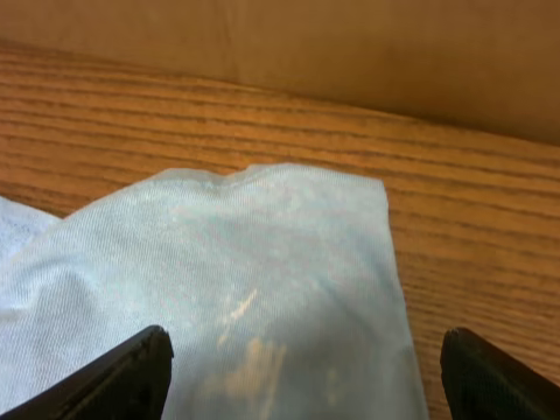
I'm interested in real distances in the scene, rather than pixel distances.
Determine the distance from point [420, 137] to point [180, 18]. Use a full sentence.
The real-world distance between point [420, 137] and point [180, 18] is approximately 11.6 cm.
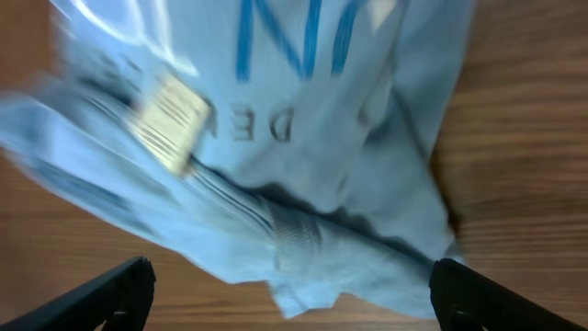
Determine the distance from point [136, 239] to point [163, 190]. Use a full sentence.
The real-world distance between point [136, 239] and point [163, 190] is approximately 10.4 cm.
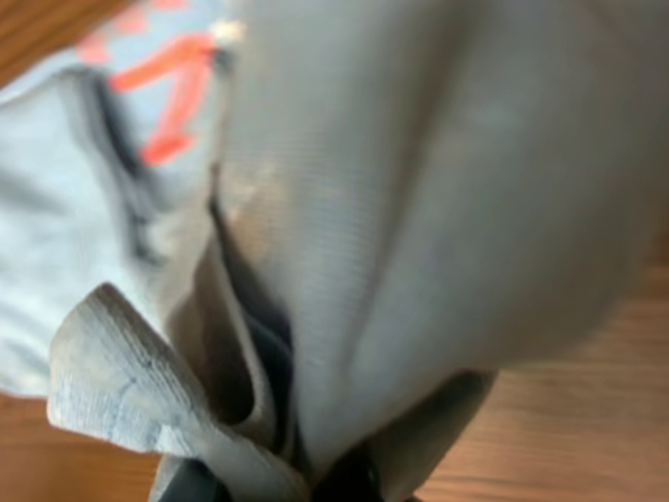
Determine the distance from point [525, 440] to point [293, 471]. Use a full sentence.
The real-world distance between point [525, 440] and point [293, 471] is approximately 17.8 cm.
